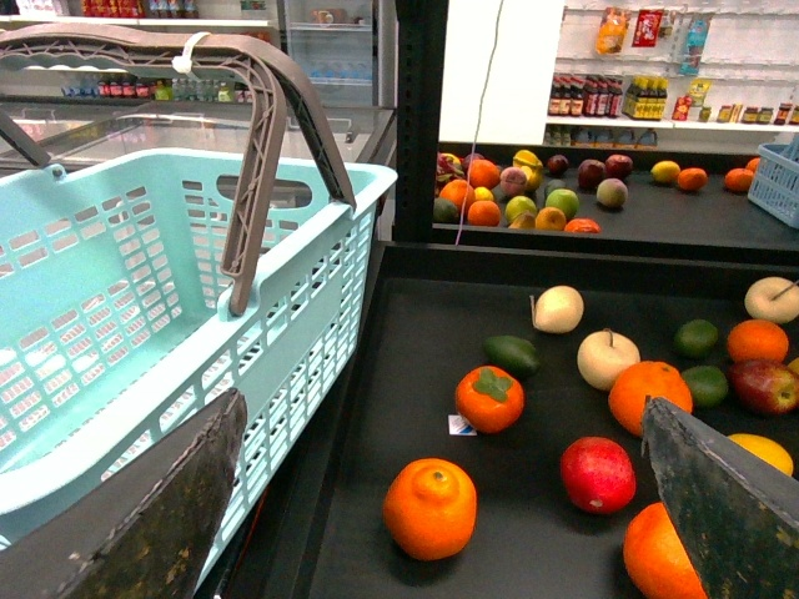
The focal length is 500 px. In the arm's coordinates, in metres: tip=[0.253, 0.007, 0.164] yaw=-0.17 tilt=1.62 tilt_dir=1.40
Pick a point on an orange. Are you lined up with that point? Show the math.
Orange: pixel (431, 498)
Where the gripper would land if lowered vertically: below the picture
Gap right in the picture: about 0.029 m
Gap up in the picture: about 0.244 m
Picture right, in the arm's axes = (cos(yaw), sin(yaw)) = (cos(-0.17), sin(-0.17)) = (0.986, -0.169)
Picture up, in the arm's axes = (-sin(yaw), cos(yaw)) = (0.169, 0.986)
Move = gap right * picture right + gap up * picture up = 0.029 * (0.986, -0.169) + 0.244 * (0.169, 0.986) = (0.070, 0.236) m
New position = tip + move = (0.253, 0.007) + (0.070, 0.236) = (0.323, 0.243) m
Distance to move = sqrt(0.070^2 + 0.236^2) = 0.246 m
Lined up (within 0.02 m)? 0.246 >= 0.02, so no
